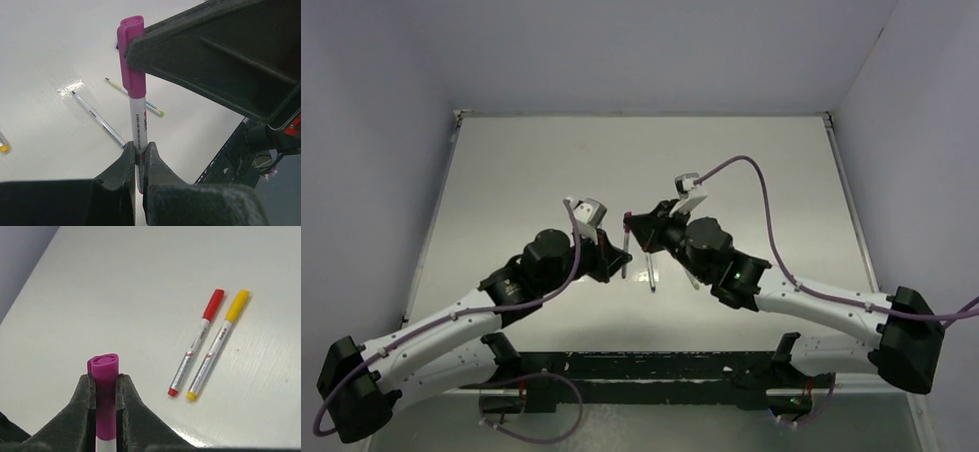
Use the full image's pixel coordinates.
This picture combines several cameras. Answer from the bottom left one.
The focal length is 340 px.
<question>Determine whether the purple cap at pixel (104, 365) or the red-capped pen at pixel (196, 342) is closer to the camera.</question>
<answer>The purple cap</answer>
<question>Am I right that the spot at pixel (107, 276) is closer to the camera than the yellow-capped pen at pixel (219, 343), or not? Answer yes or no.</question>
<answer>No</answer>
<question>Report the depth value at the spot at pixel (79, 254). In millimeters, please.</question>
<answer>618 mm</answer>
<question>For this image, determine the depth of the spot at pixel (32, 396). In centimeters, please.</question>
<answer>51.4 cm</answer>
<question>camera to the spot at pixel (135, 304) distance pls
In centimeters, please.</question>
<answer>49.6 cm</answer>
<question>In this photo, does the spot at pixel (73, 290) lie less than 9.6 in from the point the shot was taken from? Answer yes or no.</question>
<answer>No</answer>
